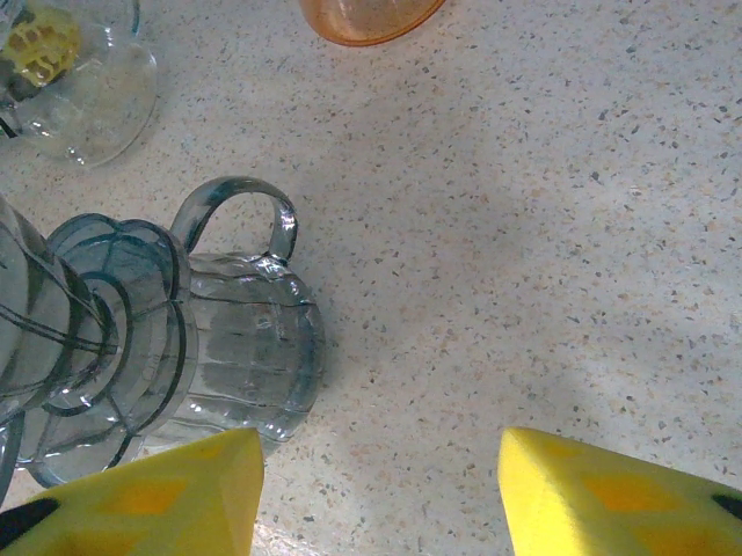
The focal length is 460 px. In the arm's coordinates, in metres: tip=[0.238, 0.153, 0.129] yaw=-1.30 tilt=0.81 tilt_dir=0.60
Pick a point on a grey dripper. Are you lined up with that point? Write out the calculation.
Grey dripper: pixel (186, 359)
Going straight down, the gripper lands at: (466, 434)
Offset right in the image ≈ -0.072 m
Offset up in the image ≈ 0.025 m
Image right, in the arm's axes = (cos(yaw), sin(yaw)) = (cos(-1.30), sin(-1.30)) = (0.267, -0.964)
Image up, in the arm's axes = (-sin(yaw), cos(yaw)) = (0.964, 0.267)
Move = offset right * image right + offset up * image up = -0.072 * (0.267, -0.964) + 0.025 * (0.964, 0.267) = (0.005, 0.076) m
Goal = tip + move = (0.238, 0.153) + (0.005, 0.076) = (0.243, 0.229) m
Distance to move = sqrt(0.005^2 + 0.076^2) = 0.076 m
Lined up (within 0.02 m)? 0.076 >= 0.02, so no
